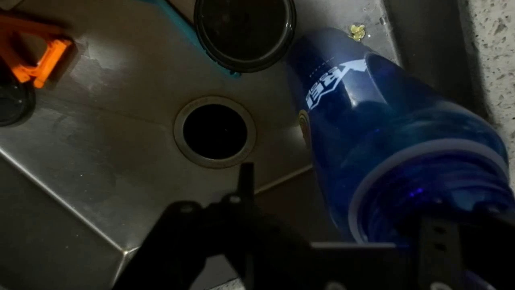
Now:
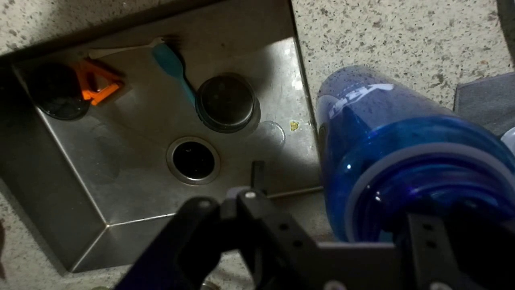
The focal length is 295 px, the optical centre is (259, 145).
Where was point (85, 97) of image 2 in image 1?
[21, 79]
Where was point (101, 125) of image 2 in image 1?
[64, 118]
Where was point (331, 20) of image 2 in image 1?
out of view
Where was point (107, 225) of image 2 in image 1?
[124, 253]
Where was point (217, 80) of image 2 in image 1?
out of view
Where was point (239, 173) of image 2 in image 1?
[284, 132]
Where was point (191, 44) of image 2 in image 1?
out of view
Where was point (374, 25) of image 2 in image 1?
out of view
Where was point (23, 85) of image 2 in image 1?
out of view
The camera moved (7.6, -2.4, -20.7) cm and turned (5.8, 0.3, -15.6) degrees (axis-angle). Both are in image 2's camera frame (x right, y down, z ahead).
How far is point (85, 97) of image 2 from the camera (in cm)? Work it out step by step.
Same point in image 1: (21, 79)
Lens distortion: small
Without the rotation = (21, 79) rotated by (-5.8, -0.3, 15.6) degrees = (47, 49)
Parallax in y = 49 - 97 = -48 px
Pixels from centre = 49 - 145 = -96 px
Depth = (focal length × move down - pixels from centre × move ahead) / parallax = (295 × (-2.4) - (-96) × (-20.7)) / (-48) = (-708 - 1987.2) / (-48) = -2695.2 / (-48) = 56.1 cm
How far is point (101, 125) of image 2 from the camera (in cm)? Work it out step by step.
Same point in image 1: (64, 118)
Lens distortion: small
Without the rotation = (64, 118) rotated by (-5.8, -0.3, 15.6) degrees = (75, 96)
Parallax in y = 96 - 125 = -29 px
Pixels from centre = 96 - 145 = -49 px
Depth = (focal length × move down - pixels from centre × move ahead) / parallax = (295 × (-2.4) - (-49) × (-20.7)) / (-29) = (-708 - 1014.3) / (-29) = -1722.3 / (-29) = 59.4 cm
